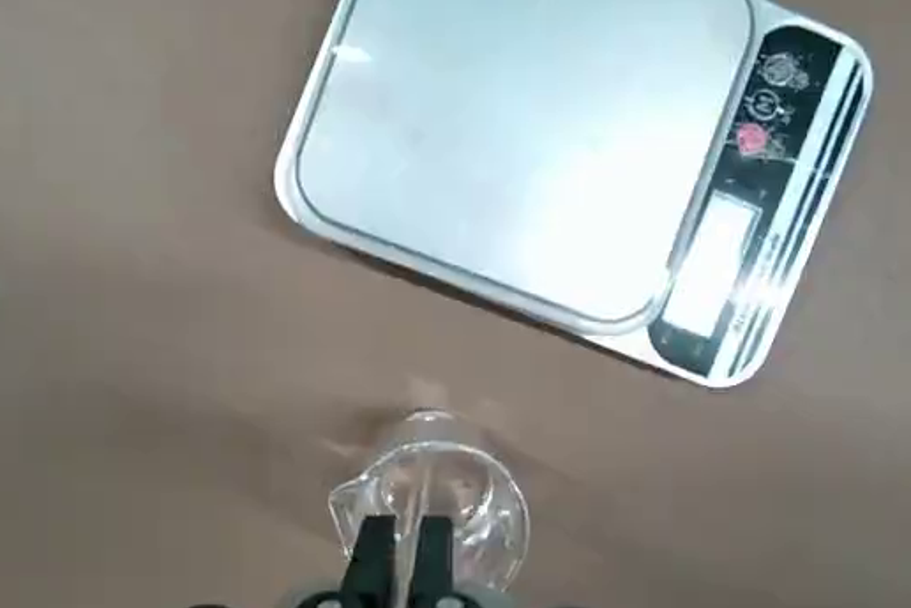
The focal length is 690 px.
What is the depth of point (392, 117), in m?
0.245
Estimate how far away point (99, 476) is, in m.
0.283
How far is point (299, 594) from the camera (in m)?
0.287
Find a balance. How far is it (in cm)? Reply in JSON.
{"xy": [558, 121], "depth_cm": 24.7}
